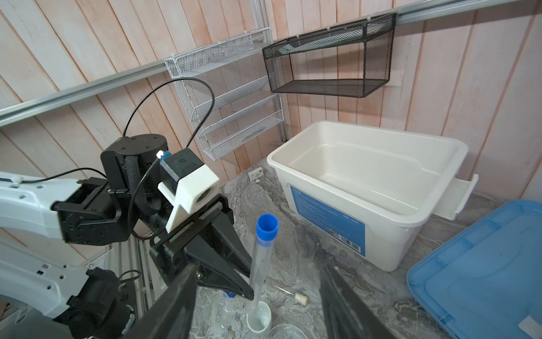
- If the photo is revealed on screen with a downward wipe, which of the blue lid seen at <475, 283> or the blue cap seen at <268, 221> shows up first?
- the blue cap
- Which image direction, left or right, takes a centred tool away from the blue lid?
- left
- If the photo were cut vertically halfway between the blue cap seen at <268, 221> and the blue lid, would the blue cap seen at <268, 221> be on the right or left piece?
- left
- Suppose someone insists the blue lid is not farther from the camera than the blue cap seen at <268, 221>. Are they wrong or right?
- wrong
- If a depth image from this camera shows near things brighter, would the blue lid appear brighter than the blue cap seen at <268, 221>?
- no
